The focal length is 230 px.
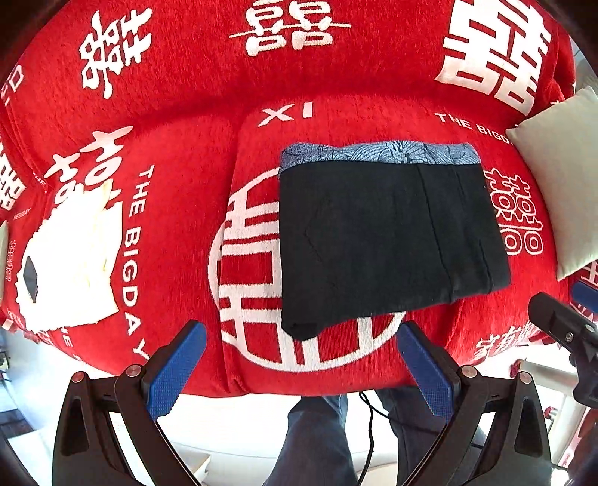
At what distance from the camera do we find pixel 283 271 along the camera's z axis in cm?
20.0

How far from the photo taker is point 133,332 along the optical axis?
10.02 inches

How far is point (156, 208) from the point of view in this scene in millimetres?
299

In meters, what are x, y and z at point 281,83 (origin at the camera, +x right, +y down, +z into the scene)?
(-0.031, -0.288, 0.311)

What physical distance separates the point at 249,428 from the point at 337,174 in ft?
3.20

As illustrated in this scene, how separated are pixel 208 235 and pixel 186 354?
22.6 centimetres

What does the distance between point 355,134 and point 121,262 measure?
1.338 feet

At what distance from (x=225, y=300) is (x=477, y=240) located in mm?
298

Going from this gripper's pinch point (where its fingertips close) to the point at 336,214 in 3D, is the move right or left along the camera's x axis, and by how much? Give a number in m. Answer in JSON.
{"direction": "right", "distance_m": 0.033}

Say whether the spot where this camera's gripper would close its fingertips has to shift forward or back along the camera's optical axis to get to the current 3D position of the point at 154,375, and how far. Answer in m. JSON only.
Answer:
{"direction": "back", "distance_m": 0.067}

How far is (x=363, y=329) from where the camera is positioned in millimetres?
240

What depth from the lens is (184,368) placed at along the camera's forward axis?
3.33 inches

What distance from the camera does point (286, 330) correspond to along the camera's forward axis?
0.640ft

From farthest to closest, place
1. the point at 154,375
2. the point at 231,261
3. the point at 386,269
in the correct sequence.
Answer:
the point at 231,261
the point at 386,269
the point at 154,375

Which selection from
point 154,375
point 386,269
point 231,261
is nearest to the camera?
point 154,375

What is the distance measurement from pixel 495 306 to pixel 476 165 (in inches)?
7.84

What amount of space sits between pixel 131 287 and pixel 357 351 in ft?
1.04

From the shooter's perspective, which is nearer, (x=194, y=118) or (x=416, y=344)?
(x=416, y=344)

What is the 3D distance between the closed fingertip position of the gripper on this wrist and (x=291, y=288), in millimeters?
65

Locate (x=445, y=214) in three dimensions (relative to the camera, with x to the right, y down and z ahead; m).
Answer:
(0.153, -0.042, 0.206)

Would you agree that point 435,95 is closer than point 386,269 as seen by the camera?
No

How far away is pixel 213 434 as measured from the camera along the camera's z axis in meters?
0.72

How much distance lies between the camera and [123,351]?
0.25 m

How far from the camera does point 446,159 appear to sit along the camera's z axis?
0.21 m

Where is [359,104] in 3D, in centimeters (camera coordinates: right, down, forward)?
(10.3, -26.0, 33.0)

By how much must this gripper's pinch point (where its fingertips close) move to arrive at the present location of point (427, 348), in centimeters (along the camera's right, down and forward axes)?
(4.8, 0.0, -5.9)
